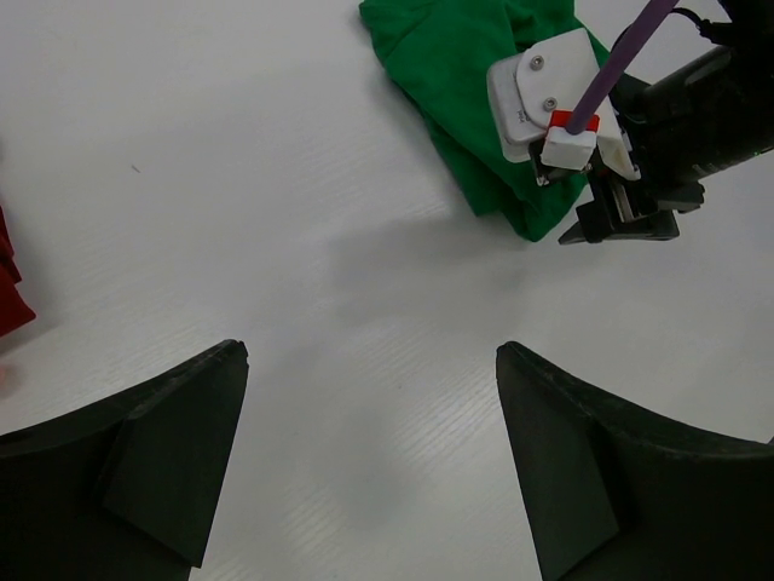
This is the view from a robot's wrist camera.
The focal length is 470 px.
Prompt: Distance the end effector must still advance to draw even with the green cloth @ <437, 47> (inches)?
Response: The approach depth from the fingertips to the green cloth @ <437, 47> is about 11.3 in.

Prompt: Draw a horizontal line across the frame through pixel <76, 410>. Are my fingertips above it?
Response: Yep.

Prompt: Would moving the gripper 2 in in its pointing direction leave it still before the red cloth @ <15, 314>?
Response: Yep.

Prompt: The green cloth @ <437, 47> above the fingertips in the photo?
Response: Yep.

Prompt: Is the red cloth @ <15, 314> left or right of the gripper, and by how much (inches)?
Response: The lateral move that lines the hand up with the red cloth @ <15, 314> is 7.3 in left.

